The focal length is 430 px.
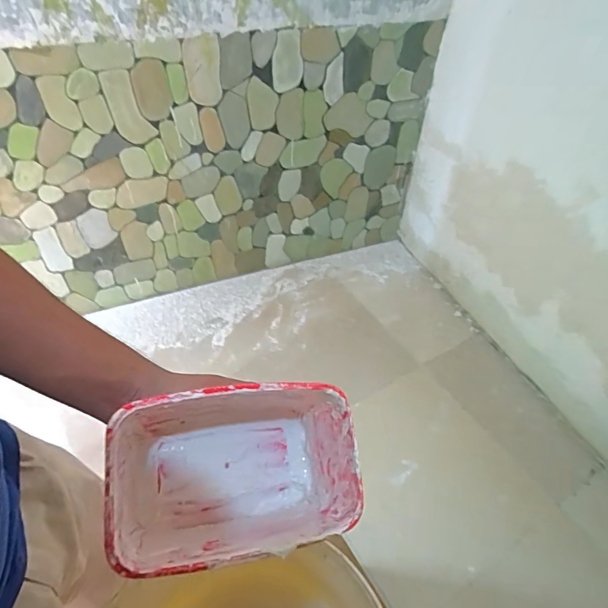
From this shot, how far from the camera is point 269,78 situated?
1.444 metres

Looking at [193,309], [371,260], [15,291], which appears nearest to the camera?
[15,291]

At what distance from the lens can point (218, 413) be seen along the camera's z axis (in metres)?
0.347

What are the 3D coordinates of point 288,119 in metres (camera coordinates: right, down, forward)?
(-0.056, -0.681, 1.575)

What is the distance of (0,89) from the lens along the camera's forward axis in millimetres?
1154

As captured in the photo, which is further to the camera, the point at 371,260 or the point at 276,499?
the point at 371,260

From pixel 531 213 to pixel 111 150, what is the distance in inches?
54.70

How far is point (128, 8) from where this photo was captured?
1149mm

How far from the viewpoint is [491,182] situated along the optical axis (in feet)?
5.178

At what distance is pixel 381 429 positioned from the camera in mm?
1481

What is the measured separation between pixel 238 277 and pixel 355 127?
2.667 ft

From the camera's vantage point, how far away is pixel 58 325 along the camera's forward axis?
0.330 m

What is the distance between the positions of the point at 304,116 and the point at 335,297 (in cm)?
76.2

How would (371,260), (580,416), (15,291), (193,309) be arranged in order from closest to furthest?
1. (15,291)
2. (580,416)
3. (193,309)
4. (371,260)

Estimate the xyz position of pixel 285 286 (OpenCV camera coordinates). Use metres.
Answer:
(-0.084, -0.081, 1.959)

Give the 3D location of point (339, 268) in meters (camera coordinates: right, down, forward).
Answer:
(0.168, -0.171, 2.052)

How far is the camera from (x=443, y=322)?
1.802 m

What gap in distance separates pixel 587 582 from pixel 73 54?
6.479ft

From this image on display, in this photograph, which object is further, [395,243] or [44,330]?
[395,243]

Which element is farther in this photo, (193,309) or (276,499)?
(193,309)

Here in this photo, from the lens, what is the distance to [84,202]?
146.7cm

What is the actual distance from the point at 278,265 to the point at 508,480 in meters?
1.273

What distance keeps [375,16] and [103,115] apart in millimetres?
964
